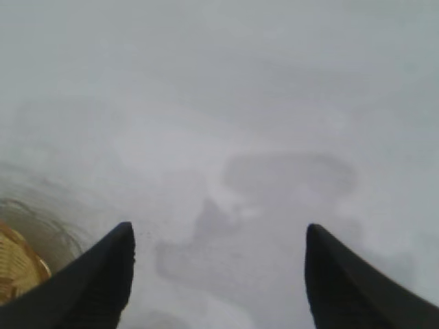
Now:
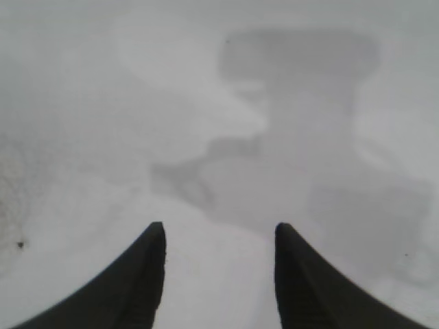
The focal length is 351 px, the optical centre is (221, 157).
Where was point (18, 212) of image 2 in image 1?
hidden
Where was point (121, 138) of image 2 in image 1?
[222, 197]
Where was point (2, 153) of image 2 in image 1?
[99, 217]
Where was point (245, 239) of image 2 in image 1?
hidden
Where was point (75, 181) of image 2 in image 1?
[172, 242]
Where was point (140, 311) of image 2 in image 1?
on the gripper
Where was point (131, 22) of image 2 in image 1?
[232, 95]
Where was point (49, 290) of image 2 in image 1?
out of view
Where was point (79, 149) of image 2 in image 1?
[179, 209]
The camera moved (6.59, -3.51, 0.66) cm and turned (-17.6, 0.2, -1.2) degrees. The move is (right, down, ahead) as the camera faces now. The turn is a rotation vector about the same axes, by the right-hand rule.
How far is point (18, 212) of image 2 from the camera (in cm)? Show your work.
Match in image 1: hidden, so can't triangulate
Depth ≈ 25.7 cm
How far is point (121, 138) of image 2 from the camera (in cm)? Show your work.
Match in image 1: (222, 197)
Lens distortion: small
Corrected for the turn = (222, 197) rotated by (17.6, -0.2, 1.2) degrees = (221, 88)
Disparity in x = 221 - 121 = 100 px
Pixels from centre = 221 - 221 = 0 px
Depth = (focal length * move right - pixels from centre * move ahead) / disparity = (351 * 6.59 - 0 * 0.66) / 100 = (2313.09 - 0) / 100 = 2313.09 / 100 = 23.1 cm
